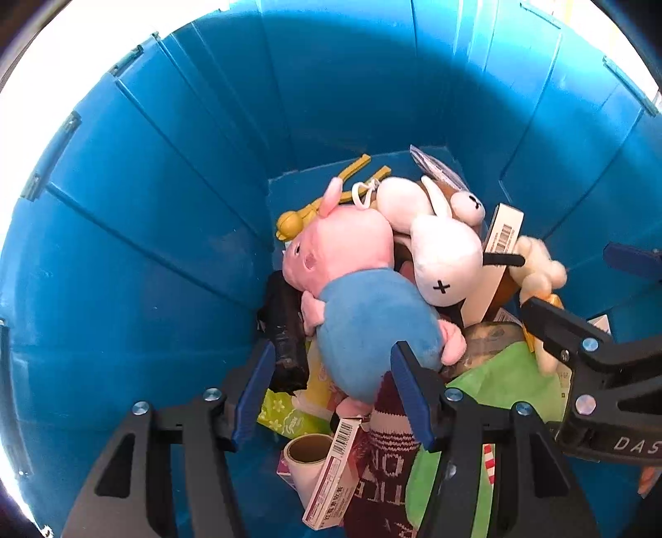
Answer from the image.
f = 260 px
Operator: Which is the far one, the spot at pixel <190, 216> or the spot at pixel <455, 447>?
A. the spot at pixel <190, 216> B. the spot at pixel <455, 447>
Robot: A.
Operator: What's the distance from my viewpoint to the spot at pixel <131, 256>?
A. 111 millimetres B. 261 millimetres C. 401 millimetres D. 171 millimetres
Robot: A.
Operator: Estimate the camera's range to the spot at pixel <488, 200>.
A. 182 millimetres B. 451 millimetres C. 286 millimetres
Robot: C.
